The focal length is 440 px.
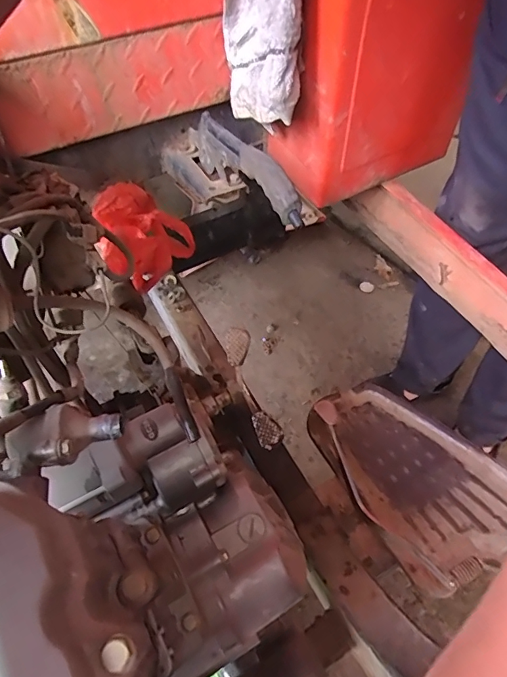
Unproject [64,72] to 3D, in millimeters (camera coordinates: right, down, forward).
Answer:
(-233, -328, 547)

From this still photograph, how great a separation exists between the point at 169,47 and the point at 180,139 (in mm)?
136

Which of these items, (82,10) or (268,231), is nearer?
(82,10)

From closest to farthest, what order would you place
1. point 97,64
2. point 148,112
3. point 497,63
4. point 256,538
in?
point 256,538
point 497,63
point 97,64
point 148,112

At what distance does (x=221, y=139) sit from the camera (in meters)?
0.588

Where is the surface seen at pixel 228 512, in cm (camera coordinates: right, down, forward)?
(-2.1, 14.7, 37.4)

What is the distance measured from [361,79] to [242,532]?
1.750ft

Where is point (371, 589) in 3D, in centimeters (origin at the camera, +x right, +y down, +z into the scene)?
(12.7, 27.0, 47.7)

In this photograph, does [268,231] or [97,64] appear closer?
[97,64]

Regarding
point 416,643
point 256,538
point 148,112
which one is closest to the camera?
point 256,538

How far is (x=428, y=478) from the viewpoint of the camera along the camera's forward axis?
56.8 centimetres

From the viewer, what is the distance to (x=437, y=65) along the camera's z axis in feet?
1.928

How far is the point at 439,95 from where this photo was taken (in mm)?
635

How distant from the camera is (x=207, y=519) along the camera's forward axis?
37.0cm

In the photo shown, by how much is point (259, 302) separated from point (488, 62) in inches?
29.79

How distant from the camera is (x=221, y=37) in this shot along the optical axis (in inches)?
24.13

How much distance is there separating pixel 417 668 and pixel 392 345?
761mm

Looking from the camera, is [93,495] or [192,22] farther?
[192,22]

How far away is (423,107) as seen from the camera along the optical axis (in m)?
0.636

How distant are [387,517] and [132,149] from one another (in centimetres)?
64.1

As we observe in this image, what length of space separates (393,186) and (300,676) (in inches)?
26.00

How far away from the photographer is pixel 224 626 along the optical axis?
0.329 meters

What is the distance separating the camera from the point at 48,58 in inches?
20.76
